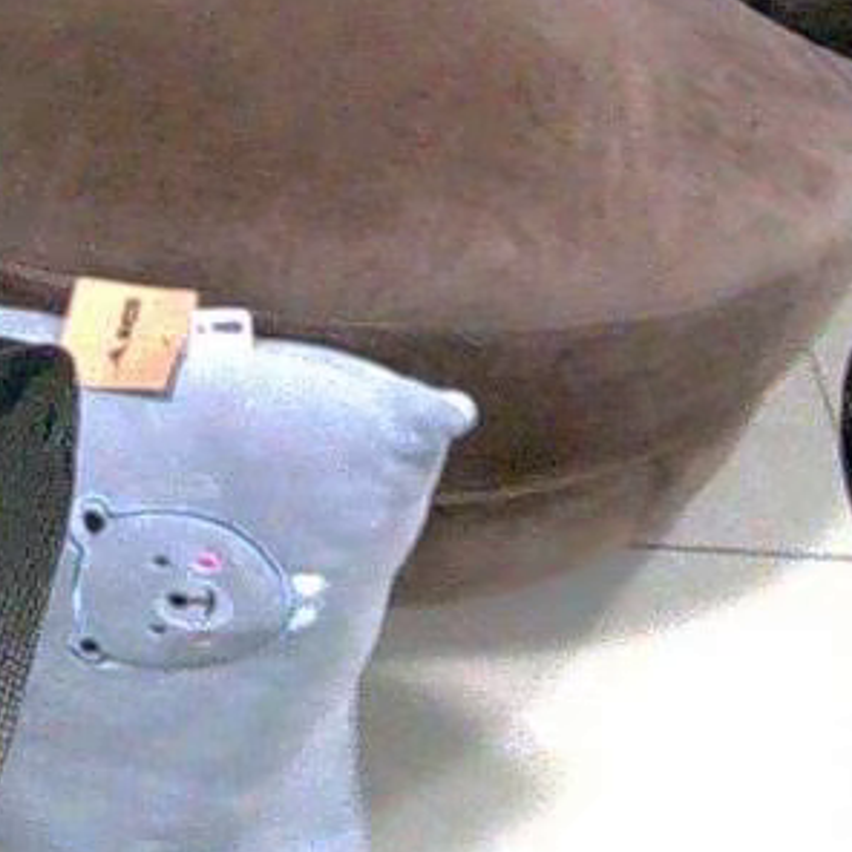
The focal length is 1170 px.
* **the fabric at pixel 329,56/the orange tag farther from lens:** the fabric
* **the orange tag_width:** 49 mm
* **the pillow at pixel 177,827 depth from viewpoint:** 521 mm
